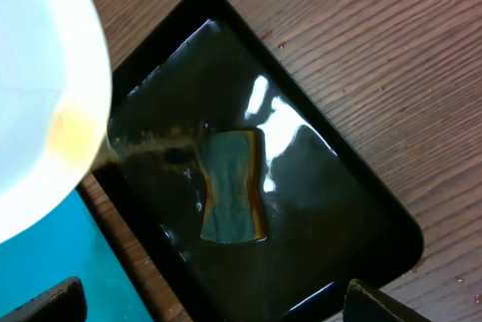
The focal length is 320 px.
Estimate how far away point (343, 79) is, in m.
0.27
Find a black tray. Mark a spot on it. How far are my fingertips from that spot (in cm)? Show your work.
Where the fingertips would meet: pixel (212, 296), depth ≈ 9.5 cm
Black tray: pixel (316, 250), depth ≈ 27.5 cm
Ahead = object depth − fingertip depth = 27.5 − 9.5 = 18.0 cm
Right of the fingertips ≈ 8.8 cm
Down from the fingertips ≈ 2.7 cm
Distance = √(ahead² + right² + down²) = √(18.0² + 8.8² + 2.7²) = 20.2 cm
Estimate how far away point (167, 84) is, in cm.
31.0
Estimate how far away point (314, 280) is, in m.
0.28
